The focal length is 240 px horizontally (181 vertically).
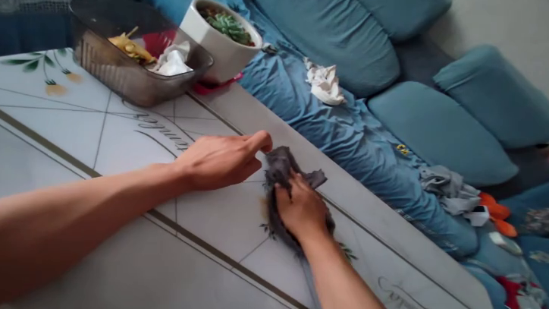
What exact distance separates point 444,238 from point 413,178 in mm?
376

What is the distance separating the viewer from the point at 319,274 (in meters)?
0.314

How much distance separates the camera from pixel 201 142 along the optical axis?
29.1 cm

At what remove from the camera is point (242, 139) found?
296mm

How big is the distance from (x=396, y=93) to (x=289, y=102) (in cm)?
73.8

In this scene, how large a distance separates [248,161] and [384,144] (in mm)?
1010

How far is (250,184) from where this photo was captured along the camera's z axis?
1.296 feet

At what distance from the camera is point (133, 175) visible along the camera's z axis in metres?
0.220

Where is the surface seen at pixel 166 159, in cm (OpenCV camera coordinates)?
(-14.7, 0.7, 30.3)

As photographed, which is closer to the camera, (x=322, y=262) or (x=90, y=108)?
(x=90, y=108)

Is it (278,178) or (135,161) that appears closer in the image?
(135,161)

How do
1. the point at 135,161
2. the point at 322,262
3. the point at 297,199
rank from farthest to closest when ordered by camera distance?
the point at 297,199 > the point at 322,262 > the point at 135,161

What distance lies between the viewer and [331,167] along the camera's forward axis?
0.602 m

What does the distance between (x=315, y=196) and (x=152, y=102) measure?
31.9 centimetres

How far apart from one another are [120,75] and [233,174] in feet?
0.718

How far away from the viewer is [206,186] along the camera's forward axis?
0.878ft

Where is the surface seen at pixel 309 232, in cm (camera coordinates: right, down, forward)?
(5.0, 15.0, 34.6)

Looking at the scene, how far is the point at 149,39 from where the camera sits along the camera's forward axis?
40.6cm

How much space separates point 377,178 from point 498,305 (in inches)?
30.15

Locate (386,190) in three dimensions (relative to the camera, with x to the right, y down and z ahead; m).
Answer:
(0.423, 0.193, 1.026)

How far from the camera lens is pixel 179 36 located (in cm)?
39.4

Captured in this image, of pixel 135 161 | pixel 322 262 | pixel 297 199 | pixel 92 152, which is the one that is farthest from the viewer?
pixel 297 199

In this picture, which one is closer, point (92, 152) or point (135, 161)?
point (92, 152)
